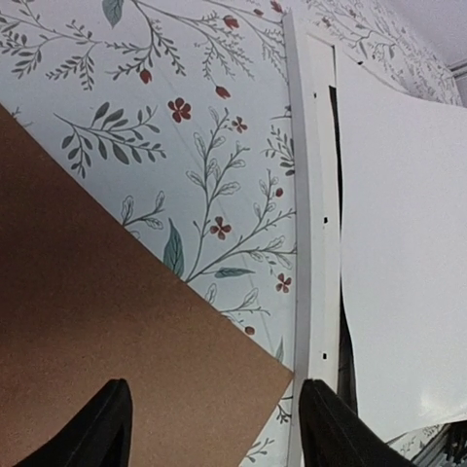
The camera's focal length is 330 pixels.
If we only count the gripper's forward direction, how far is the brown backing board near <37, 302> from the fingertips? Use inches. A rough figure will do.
around 2 inches
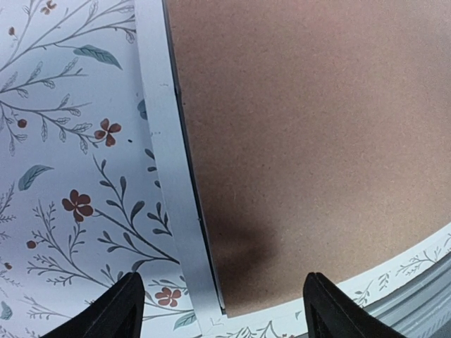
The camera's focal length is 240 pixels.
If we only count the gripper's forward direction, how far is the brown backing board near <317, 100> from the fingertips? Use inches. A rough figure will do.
around 2 inches
